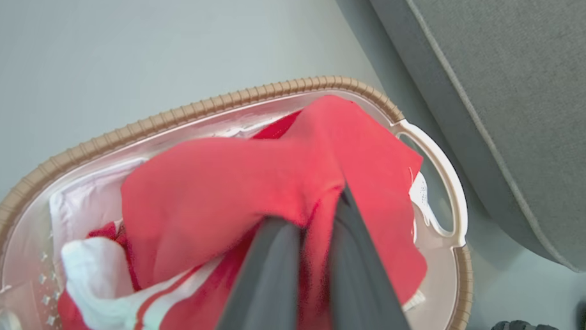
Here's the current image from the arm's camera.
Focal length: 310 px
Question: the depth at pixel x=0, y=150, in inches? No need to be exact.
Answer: 11 inches

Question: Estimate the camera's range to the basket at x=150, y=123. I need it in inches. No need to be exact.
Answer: 7 inches

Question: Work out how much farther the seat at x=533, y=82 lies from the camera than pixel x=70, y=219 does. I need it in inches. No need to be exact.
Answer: 4 inches

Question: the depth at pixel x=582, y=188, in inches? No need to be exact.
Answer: 11 inches

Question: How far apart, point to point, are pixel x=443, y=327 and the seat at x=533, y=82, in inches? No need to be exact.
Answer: 9 inches

